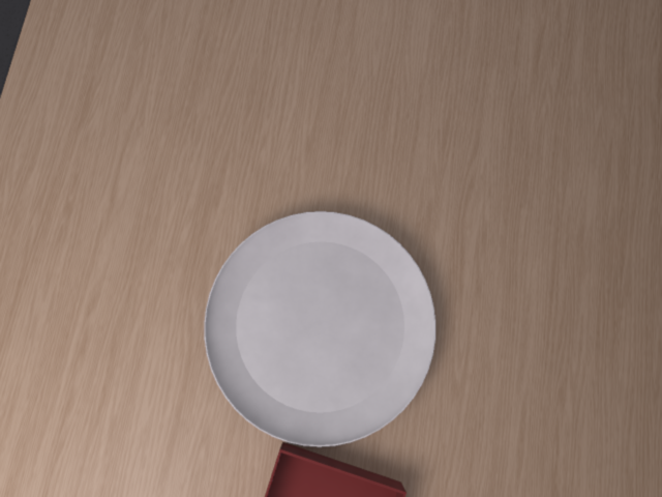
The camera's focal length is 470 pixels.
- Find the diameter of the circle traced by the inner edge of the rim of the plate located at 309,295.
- ~10.1 inches
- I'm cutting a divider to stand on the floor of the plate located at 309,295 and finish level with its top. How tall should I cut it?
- ~0.8 inches
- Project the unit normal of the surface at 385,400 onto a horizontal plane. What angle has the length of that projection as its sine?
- ~29°
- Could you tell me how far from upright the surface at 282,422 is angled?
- ~59°
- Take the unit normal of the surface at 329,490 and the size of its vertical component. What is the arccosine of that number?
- ~0°
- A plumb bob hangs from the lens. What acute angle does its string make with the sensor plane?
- ~80°
